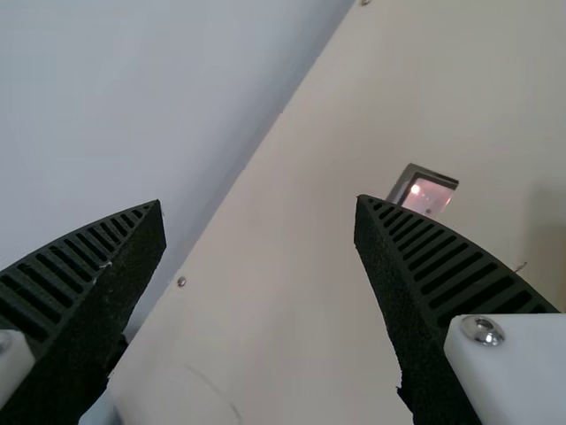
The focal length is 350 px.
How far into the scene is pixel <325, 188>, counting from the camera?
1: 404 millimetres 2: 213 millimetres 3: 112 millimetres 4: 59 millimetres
1
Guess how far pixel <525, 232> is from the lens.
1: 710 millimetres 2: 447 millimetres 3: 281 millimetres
3
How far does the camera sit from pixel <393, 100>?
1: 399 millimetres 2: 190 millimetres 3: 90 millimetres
1
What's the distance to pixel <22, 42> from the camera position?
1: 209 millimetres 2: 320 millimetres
2
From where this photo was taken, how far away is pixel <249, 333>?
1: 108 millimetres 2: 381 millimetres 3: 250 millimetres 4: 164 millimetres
2
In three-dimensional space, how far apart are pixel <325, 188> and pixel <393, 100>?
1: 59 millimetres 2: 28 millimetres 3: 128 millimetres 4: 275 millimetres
3
